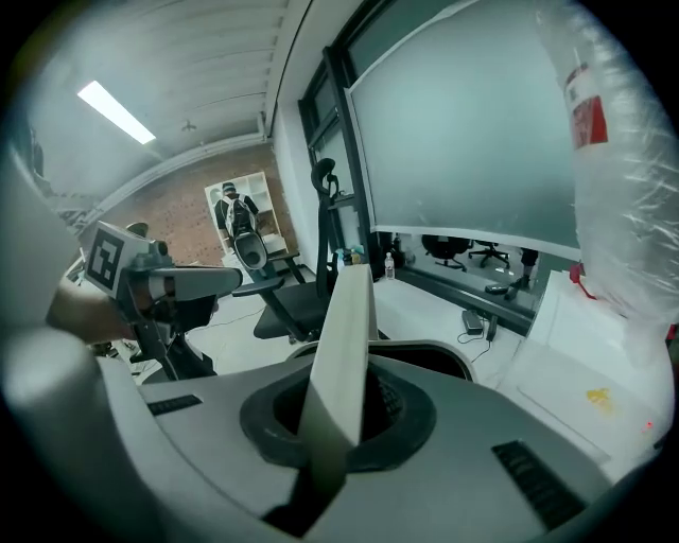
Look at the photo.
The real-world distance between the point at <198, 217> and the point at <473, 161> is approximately 353.9 centimetres.
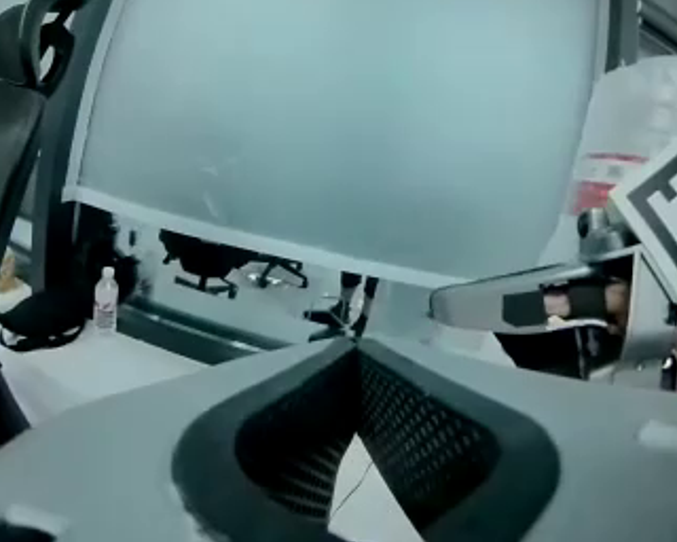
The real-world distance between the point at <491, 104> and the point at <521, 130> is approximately 12.7 centimetres.
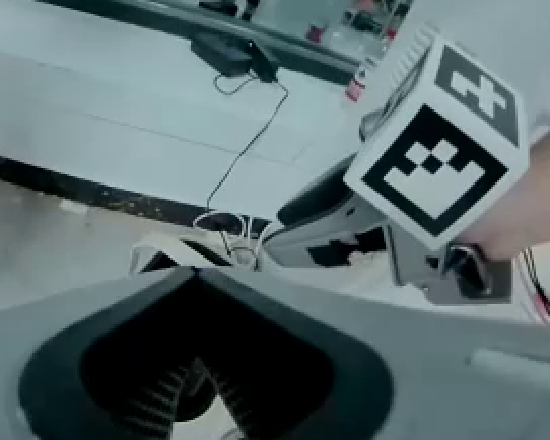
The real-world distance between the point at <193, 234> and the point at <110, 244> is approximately 21.7 centimetres.
